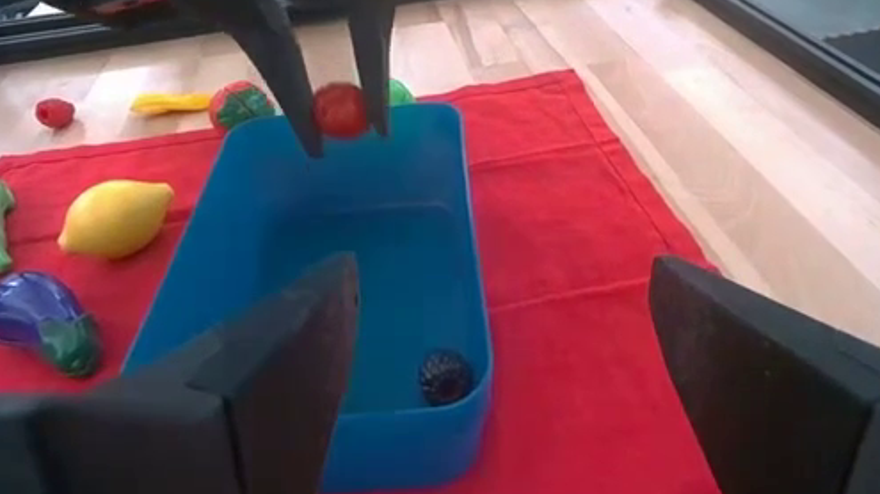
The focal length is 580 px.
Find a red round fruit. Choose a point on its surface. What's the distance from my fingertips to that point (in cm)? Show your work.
Where the fingertips would meet: at (504, 298), depth ≈ 10.9 cm
Red round fruit: at (342, 107), depth ≈ 23.6 cm
Ahead = object depth − fingertip depth = 23.6 − 10.9 = 12.7 cm
Right of the fingertips ≈ -5.4 cm
Down from the fingertips ≈ -5.6 cm
Distance = √(ahead² + right² + down²) = √(12.7² + (-5.4)² + (-5.6)²) = 14.9 cm
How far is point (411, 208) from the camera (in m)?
0.35
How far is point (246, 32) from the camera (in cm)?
22.4
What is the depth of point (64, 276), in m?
0.33
